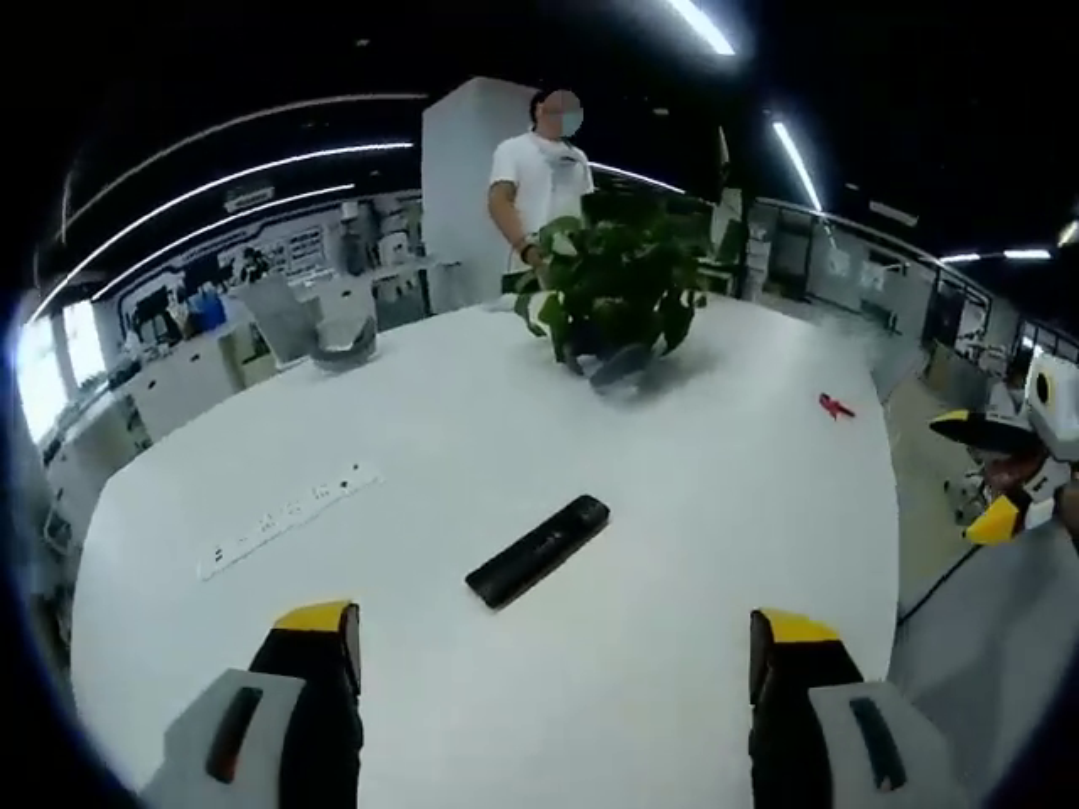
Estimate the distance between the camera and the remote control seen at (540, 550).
30.6 centimeters.
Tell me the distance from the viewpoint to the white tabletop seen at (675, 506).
36.4 centimeters.
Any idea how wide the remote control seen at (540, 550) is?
4.1 centimeters.
